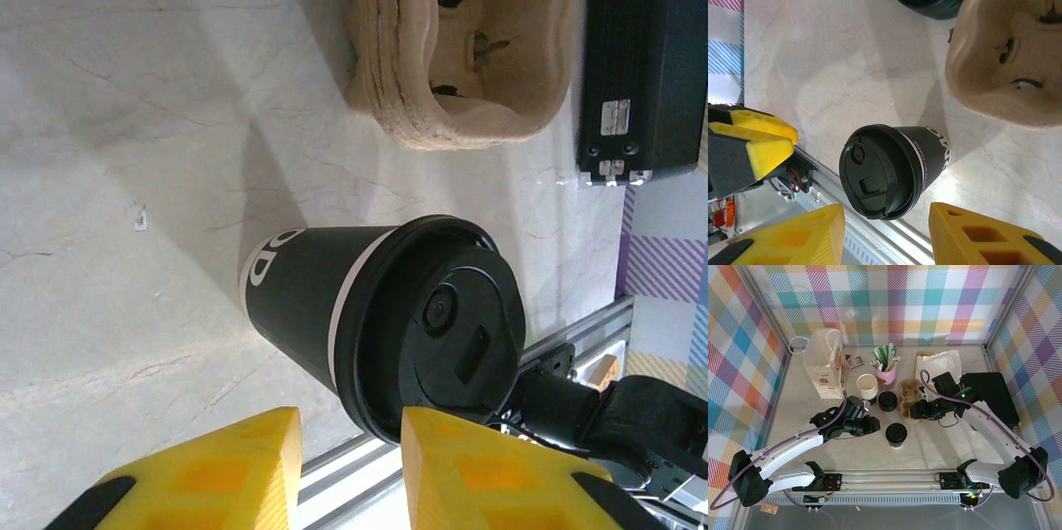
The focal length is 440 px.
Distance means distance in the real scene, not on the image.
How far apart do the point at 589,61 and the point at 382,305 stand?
42.9cm

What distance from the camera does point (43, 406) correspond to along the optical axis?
181 mm

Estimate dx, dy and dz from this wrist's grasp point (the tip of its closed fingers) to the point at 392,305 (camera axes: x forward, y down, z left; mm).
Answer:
(45, -23, -13)

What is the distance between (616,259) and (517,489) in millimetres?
614

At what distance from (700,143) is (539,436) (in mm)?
402

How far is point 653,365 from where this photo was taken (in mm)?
641

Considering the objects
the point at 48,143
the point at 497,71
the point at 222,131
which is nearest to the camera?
the point at 48,143

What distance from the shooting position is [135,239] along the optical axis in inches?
7.64

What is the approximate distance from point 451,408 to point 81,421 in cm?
16.0

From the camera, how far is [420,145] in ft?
0.752

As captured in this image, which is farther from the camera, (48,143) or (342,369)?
(48,143)

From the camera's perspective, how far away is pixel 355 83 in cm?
24.3

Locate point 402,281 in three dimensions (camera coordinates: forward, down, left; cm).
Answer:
(14.0, 0.5, -1.7)

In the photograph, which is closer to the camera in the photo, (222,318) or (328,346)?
(328,346)

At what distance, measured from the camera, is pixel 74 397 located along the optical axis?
0.616 feet

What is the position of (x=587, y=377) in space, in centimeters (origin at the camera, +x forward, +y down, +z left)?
(57.0, 14.8, -31.6)

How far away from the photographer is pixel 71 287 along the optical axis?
0.181m

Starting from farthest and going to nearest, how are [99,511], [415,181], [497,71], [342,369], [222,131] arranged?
1. [415,181]
2. [497,71]
3. [222,131]
4. [342,369]
5. [99,511]

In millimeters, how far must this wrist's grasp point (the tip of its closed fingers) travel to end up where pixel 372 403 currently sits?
53

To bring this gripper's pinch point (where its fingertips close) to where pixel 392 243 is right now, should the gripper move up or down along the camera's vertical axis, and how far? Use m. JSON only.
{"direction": "up", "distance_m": 0.043}

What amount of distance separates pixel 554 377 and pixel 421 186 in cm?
25.6

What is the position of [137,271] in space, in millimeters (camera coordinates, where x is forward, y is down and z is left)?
(197, 3, 96)

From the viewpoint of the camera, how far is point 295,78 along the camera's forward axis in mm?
233

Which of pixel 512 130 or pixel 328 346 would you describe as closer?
pixel 328 346

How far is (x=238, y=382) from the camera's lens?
0.782 feet

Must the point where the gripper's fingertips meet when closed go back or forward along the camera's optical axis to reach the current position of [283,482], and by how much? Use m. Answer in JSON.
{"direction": "back", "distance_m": 0.020}
